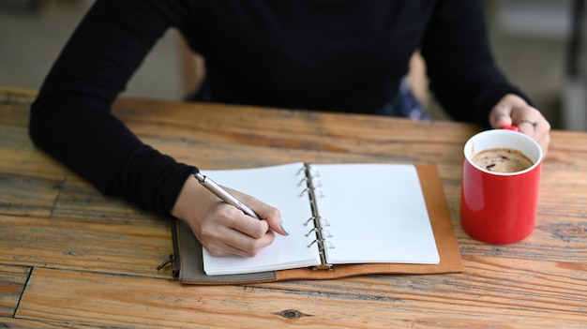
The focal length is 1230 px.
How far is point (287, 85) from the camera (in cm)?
180.6
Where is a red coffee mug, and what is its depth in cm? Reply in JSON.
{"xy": [500, 190], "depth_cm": 140.7}
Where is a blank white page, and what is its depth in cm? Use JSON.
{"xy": [375, 214], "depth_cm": 149.4}
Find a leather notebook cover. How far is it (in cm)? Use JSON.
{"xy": [439, 226], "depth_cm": 148.7}
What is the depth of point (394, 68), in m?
1.82
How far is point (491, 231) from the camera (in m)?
1.45
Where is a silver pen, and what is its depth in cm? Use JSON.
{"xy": [224, 194], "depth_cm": 143.7}
